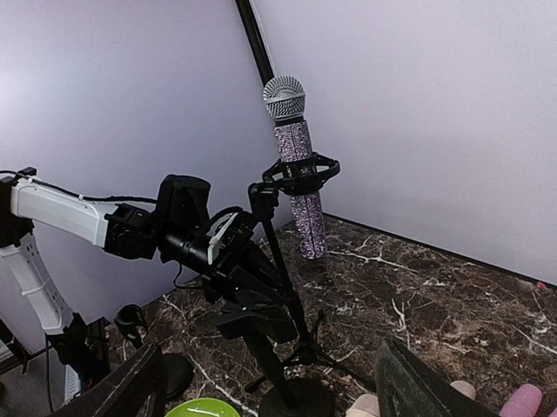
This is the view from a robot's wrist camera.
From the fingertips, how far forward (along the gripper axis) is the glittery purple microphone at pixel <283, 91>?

284 mm along the approach axis.

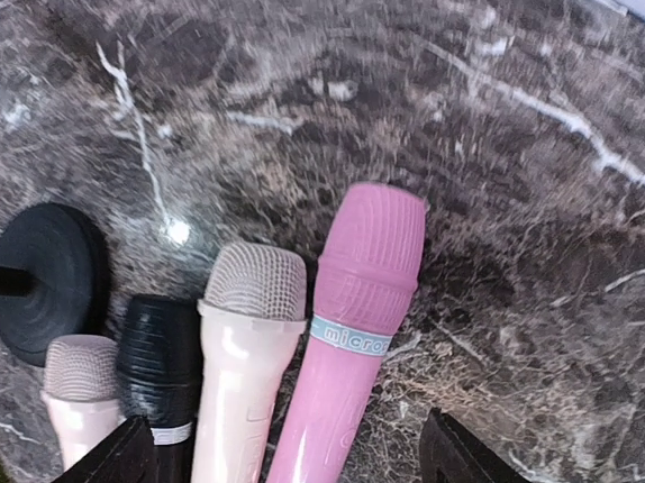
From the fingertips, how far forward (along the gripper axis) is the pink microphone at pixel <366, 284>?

67 mm along the approach axis.

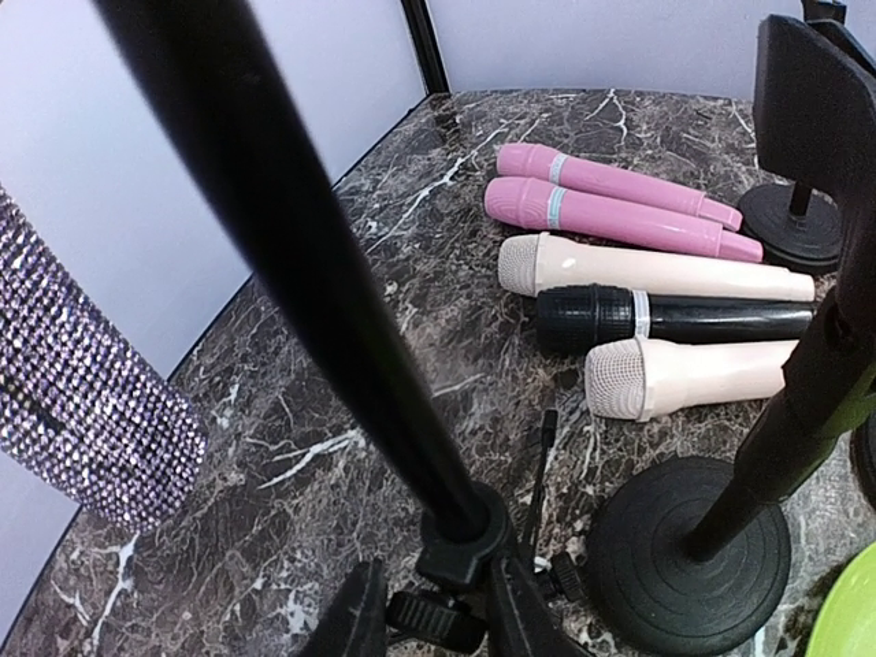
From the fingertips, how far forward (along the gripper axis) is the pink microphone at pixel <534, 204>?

317 mm along the approach axis.

